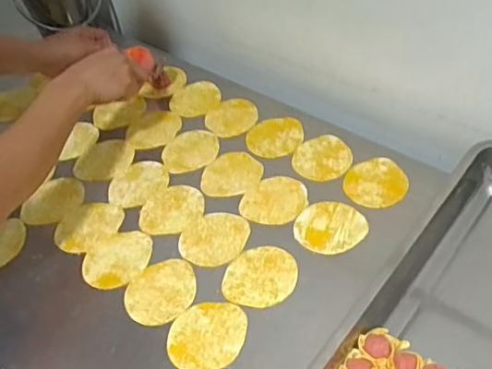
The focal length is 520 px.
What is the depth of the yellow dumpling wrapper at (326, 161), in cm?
73.3
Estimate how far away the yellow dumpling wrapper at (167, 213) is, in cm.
69.3
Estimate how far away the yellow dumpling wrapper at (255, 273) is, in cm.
61.3
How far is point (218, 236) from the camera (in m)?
0.654
